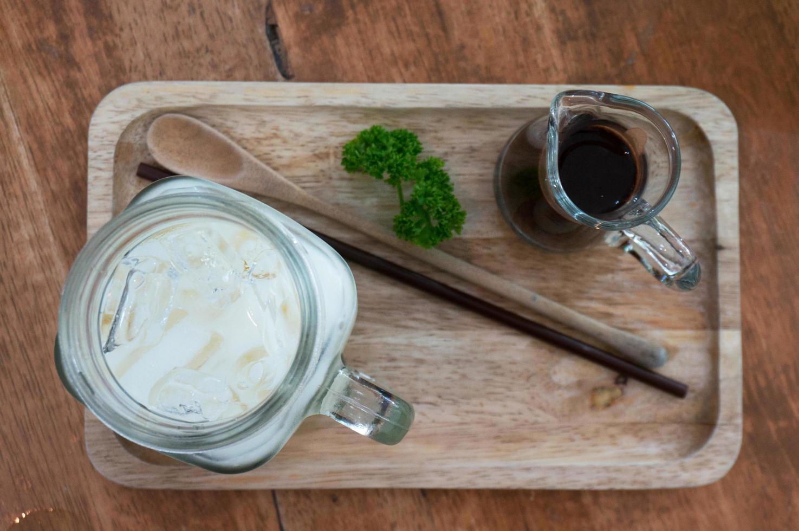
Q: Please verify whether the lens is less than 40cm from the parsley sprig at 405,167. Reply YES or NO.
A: YES
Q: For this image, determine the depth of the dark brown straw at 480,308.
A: Depth: 27.5cm.
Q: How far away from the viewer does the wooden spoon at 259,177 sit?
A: Somewhere near 27.3cm.
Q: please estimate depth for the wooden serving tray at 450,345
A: Estimated at 27.9cm.
